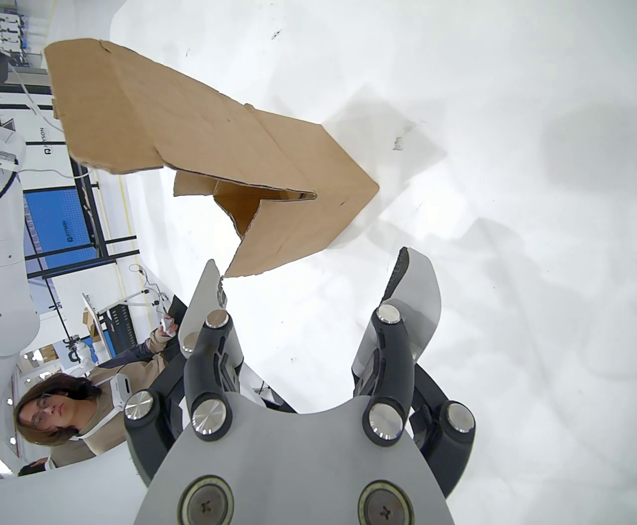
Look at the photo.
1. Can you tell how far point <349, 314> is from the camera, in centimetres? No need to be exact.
Approximately 23 centimetres.
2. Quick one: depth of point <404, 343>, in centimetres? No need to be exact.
Its depth is about 8 centimetres.
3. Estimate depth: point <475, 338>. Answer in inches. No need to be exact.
It's about 6 inches away.
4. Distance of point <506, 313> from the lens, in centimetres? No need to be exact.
Estimated at 14 centimetres.
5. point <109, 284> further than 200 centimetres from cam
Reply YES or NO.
YES.
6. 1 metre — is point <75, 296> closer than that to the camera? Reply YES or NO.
NO.
